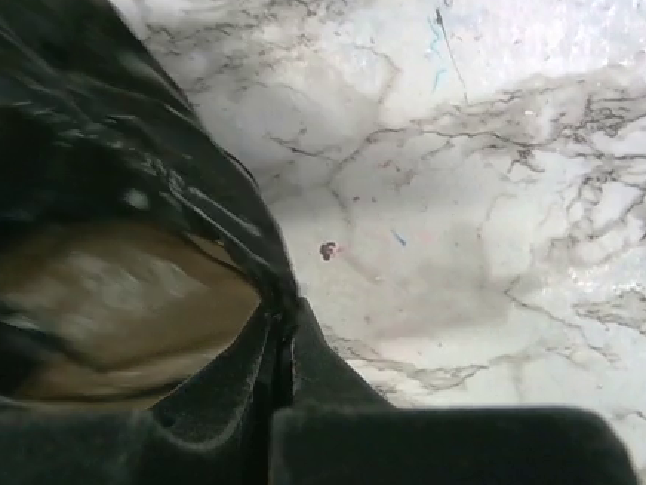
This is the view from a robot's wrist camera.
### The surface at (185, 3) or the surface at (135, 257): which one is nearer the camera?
The surface at (135, 257)

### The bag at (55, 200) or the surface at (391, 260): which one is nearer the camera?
The bag at (55, 200)

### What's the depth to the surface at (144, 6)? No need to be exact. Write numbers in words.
Two hundred eighty-eight millimetres

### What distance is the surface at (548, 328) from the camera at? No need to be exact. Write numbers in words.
Two hundred eighty-one millimetres

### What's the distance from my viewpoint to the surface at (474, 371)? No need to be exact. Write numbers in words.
Two hundred ninety-three millimetres

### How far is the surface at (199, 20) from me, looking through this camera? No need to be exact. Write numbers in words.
Two hundred eighty-four millimetres

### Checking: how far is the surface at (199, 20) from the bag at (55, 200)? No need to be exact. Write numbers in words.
One hundred sixty-six millimetres

